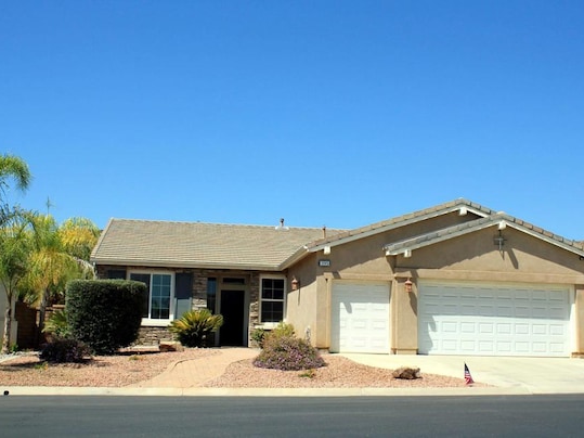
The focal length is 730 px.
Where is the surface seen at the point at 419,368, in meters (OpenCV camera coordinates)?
(3.05, 3.56, 17.39)

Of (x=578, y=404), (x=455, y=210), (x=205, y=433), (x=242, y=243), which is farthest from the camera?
(x=242, y=243)

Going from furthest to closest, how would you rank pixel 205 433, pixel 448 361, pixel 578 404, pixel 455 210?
pixel 455 210 > pixel 448 361 > pixel 578 404 > pixel 205 433

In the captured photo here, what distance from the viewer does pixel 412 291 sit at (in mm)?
20479

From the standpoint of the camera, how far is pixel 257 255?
26158mm

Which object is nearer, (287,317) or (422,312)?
(422,312)

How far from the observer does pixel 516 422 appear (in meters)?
10.2

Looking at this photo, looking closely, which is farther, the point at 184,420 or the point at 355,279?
the point at 355,279

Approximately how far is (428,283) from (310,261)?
3511 millimetres

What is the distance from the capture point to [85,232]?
36.9 m

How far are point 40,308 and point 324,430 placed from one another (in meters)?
17.0

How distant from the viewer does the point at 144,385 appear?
14543mm

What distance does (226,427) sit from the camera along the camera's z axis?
9567 mm

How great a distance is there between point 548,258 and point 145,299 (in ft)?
40.1

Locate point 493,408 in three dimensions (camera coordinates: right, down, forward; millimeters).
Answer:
(3276, 3074, 11807)

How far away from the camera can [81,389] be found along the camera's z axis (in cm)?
1392

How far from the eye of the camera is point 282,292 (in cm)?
2572

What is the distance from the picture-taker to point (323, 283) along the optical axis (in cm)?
2031

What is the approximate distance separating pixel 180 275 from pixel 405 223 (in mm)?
8055

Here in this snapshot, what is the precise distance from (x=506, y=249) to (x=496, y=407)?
32.4 ft

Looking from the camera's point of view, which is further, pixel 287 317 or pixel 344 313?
pixel 287 317

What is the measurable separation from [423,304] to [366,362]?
324 cm

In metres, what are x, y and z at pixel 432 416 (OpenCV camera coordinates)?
(2.06, 2.89, 10.63)
